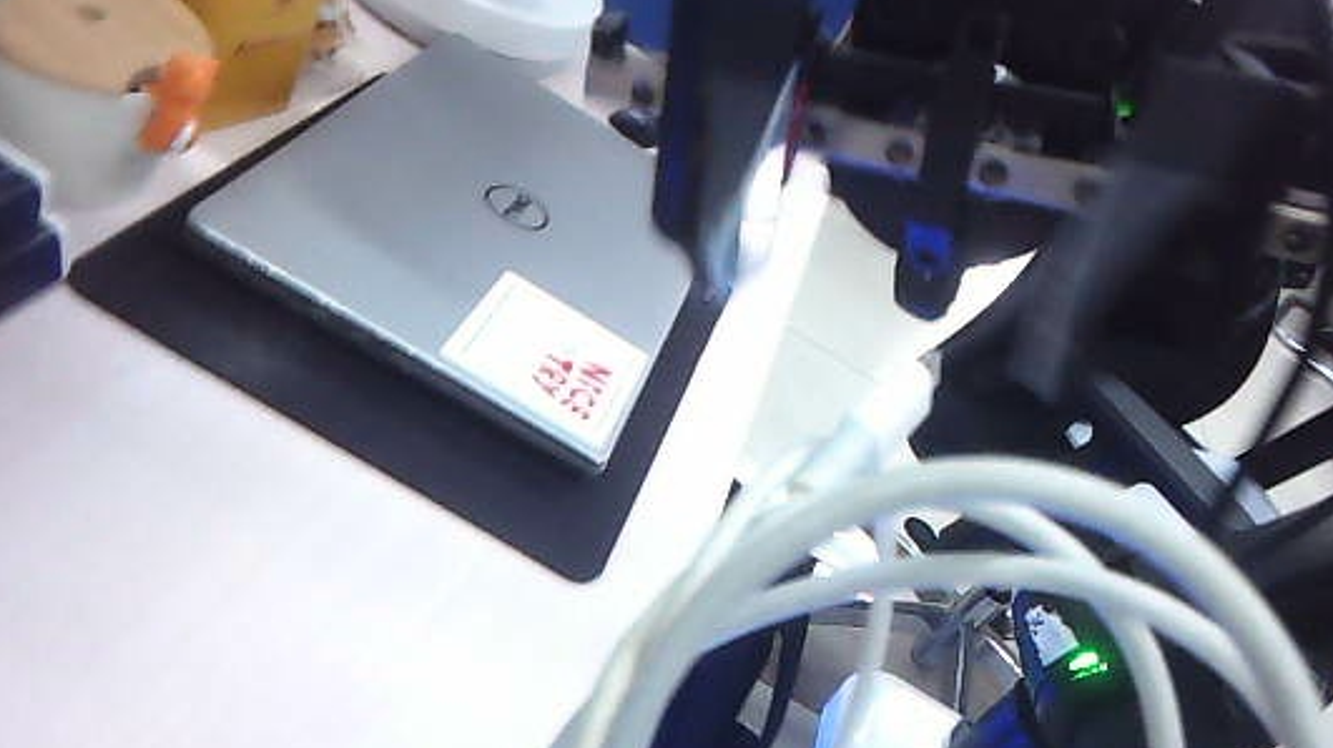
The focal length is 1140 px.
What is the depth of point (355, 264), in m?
0.569
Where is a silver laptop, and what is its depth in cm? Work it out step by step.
Pixel: (458, 217)
Opposite edges: (313, 129), (662, 342)
Size in the image = √((662 − 313)² + (342 − 129)²) = 409 px
Physical size ≈ 22.7 cm
Depth = focal length × physical size / size in the image = 1140 × 22.7 / 409 = 63.3 cm
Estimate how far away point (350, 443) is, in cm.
50.4
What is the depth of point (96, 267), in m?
0.502
